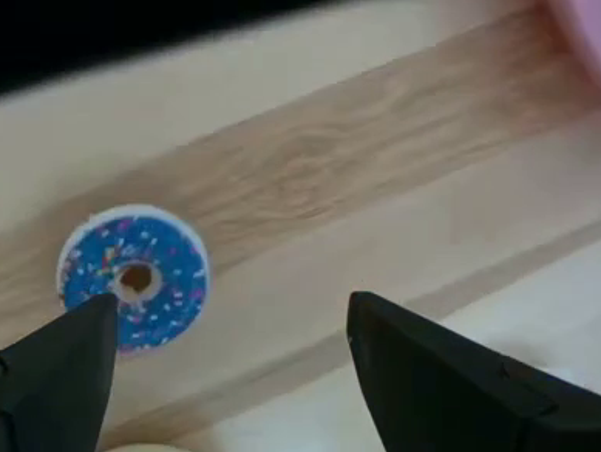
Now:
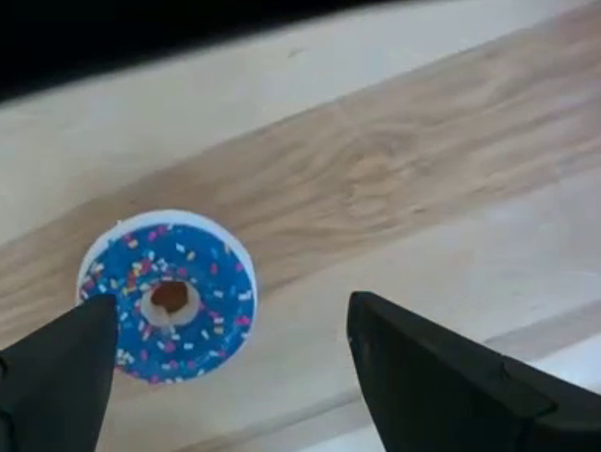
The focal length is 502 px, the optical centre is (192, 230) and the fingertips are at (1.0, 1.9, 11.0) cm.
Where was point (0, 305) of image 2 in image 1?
out of view
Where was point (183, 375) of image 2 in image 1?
[150, 342]
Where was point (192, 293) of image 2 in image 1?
[155, 273]
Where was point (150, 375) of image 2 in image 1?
[122, 343]
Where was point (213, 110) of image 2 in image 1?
[169, 120]
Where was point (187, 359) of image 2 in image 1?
[153, 329]
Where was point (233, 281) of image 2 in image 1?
[189, 262]
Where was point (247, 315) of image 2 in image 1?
[201, 289]
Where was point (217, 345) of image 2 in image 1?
[177, 316]
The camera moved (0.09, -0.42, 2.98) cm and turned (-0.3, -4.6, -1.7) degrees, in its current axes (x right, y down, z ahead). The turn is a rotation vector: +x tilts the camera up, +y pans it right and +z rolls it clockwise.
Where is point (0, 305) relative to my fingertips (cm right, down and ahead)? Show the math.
Match in image 1: out of view, so can't triangulate
Depth ≈ 15.6 cm
Right of the camera = (x - centre x) * depth / focal length = (0 - 192) * 15.6 / 502 = -6.0 cm
Down from the camera = (y - centre y) * depth / focal length = (305 - 230) * 15.6 / 502 = 2.3 cm
From the fingertips = (right, down, depth) - fingertips = (-6.0, 2.3, 15.6) - (1.0, 1.9, 11.0) = (-7.0, 0.4, 4.6) cm
Would the fingertips close on that exact spot? no
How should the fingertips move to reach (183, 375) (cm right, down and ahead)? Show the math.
Match in image 1: (150, 342)
Lens distortion: small
Without the rotation = (150, 342) rotated by (0.3, 4.6, 1.7) degrees = (187, 338)
Parallax in y = 338 - 375 = -37 px
Pixels from centre = 338 - 230 = 108 px
Depth = (focal length * move down - pixels from centre * move ahead) / parallax = (502 * (-0.42) - 108 * 2.98) / (-37) = (-210.84 - 321.84) / (-37) = -532.68 / (-37) = 14.4 cm
Right of the camera = (x - centre x) * depth / focal length = (183 - 192) * 14.4 / 502 = -0.3 cm
Down from the camera = (y - centre y) * depth / focal length = (375 - 230) * 14.4 / 502 = 4.2 cm
From the fingertips = (right, down, depth) - fingertips = (-0.3, 4.2, 14.4) - (1.0, 1.9, 11.0) = (-1.3, 2.3, 3.4) cm
Would the fingertips close on that exact spot? no
